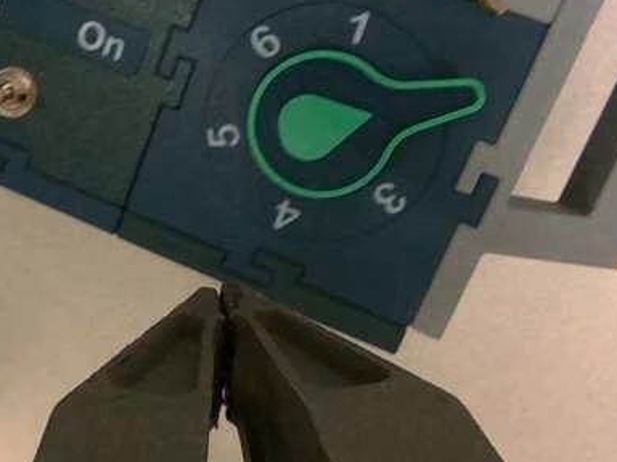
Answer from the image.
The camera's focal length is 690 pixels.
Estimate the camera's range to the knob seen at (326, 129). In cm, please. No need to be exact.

Maybe 19 cm.

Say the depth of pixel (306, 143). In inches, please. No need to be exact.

Around 8 in.

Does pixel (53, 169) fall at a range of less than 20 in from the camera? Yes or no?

yes

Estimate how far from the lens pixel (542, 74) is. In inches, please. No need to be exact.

8 in.

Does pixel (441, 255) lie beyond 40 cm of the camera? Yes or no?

no

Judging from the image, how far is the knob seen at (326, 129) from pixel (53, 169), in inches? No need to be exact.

Close to 4 in.

